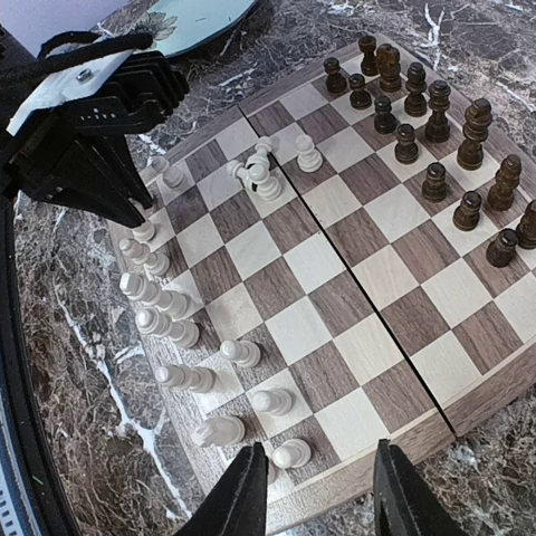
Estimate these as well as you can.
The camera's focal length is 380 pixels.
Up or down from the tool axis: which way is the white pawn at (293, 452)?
down
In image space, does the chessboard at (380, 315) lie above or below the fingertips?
above
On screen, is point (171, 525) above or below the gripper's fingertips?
below
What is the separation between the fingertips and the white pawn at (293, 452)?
100mm
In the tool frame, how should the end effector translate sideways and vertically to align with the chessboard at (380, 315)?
right: 33mm / down: 27mm
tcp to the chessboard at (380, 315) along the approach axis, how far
116mm
